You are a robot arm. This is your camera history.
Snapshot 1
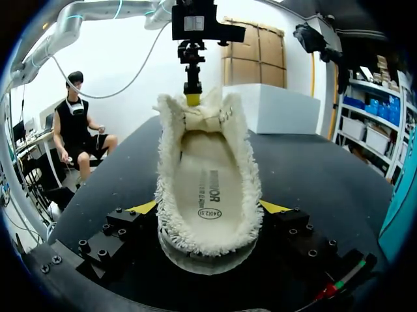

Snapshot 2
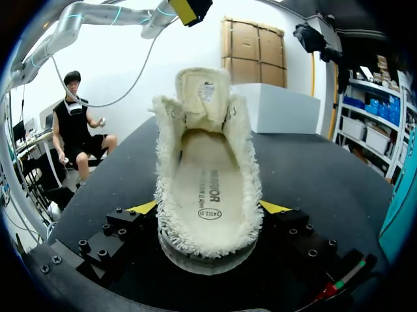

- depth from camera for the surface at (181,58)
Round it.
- 125 centimeters
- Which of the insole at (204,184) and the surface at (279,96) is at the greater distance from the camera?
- the surface at (279,96)
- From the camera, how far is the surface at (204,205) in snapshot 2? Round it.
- 10 centimeters
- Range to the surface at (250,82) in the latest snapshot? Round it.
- 131 centimeters
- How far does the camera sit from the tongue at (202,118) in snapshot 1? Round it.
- 19 centimeters
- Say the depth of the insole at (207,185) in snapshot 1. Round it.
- 13 centimeters
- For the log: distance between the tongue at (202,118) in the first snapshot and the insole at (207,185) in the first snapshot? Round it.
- 10 centimeters
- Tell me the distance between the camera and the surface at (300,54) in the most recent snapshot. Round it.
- 99 centimeters
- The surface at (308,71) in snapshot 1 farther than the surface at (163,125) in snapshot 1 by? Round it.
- 88 centimeters
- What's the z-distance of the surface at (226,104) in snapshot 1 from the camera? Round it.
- 15 centimeters
